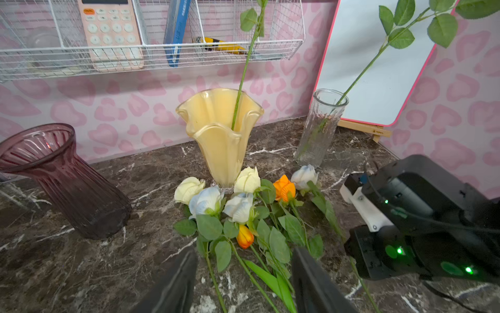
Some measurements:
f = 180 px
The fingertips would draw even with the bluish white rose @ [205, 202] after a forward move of 22.3 cm.
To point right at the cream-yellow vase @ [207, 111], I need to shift 7.2 cm left and 0.6 cm up.
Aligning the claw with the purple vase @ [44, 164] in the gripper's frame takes 27.3 cm left and 2.9 cm down.
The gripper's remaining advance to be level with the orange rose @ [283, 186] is 27.5 cm.
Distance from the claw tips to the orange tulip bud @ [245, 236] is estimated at 27.7 cm.
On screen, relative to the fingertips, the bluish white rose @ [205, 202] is higher.
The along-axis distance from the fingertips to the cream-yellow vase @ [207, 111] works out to 28.2 cm.
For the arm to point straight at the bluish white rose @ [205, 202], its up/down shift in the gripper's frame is 15.8 cm down.
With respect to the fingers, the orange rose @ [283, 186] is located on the right.
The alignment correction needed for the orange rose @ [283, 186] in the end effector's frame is 9.4 cm right and 15.7 cm down.
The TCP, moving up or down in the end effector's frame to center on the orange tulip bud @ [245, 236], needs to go 20.6 cm down.
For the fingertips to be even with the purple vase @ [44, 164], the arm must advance 14.6 cm.
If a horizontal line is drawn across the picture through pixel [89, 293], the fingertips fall above it.
